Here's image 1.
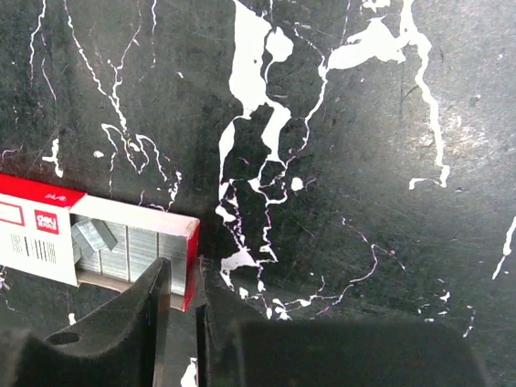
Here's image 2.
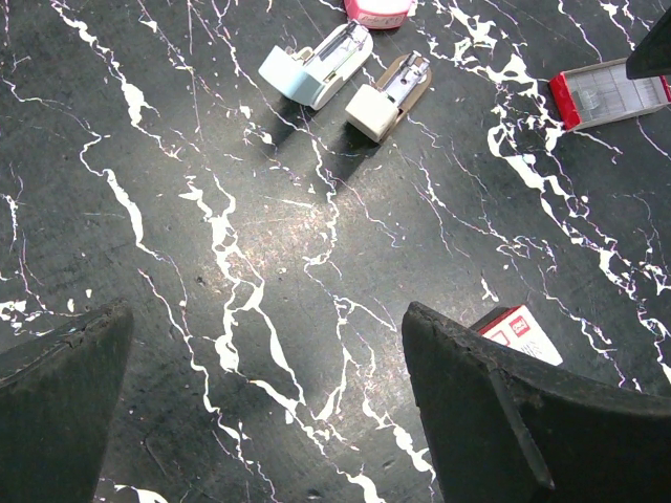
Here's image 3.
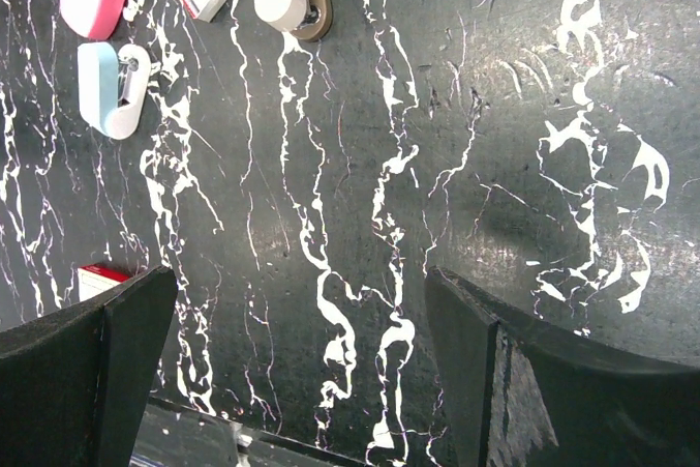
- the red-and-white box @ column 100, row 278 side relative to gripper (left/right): left
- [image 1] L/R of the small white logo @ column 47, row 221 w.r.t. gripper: left
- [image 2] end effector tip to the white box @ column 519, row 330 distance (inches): 7.0
